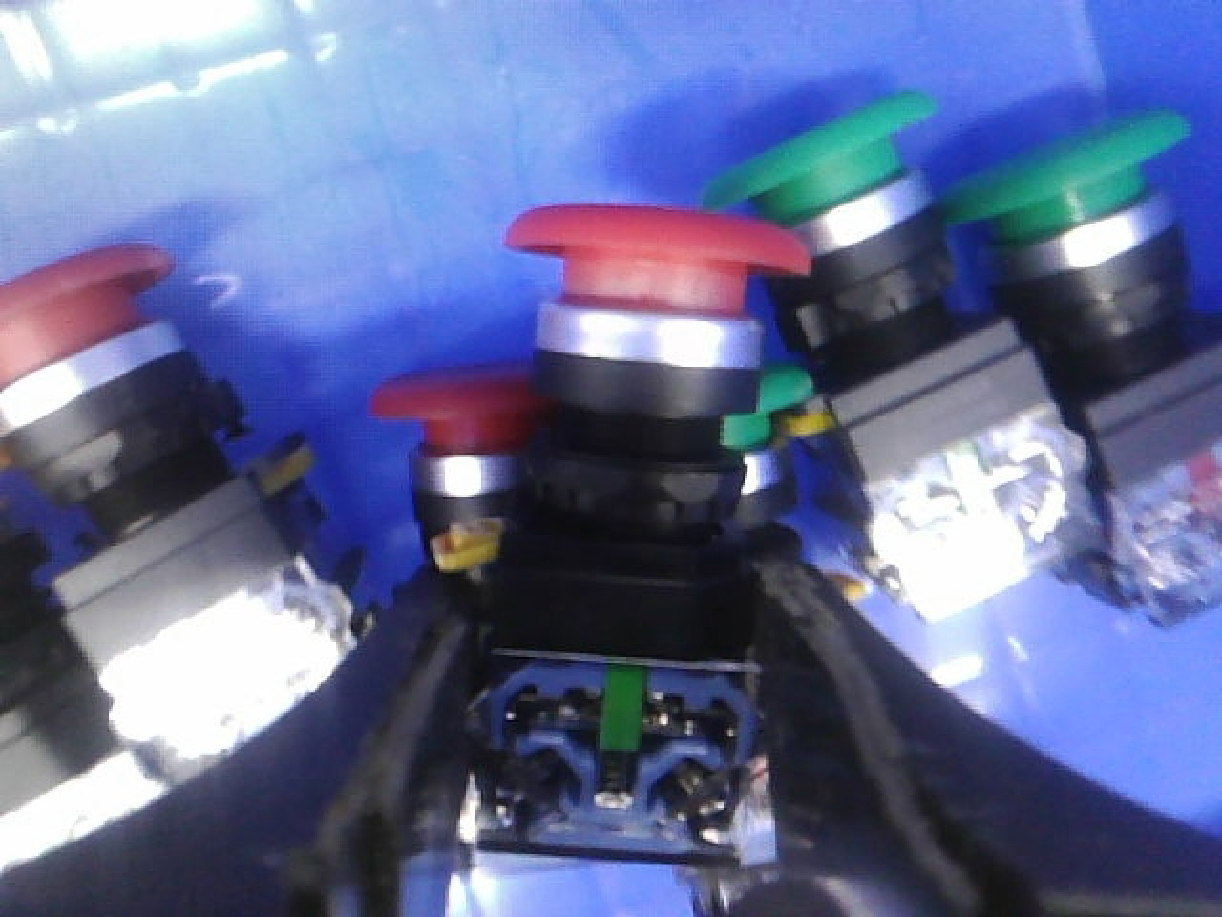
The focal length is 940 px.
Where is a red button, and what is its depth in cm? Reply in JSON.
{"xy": [652, 258], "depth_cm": 10.9}
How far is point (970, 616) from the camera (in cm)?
17.6
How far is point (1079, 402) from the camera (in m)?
0.15
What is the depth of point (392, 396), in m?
0.14
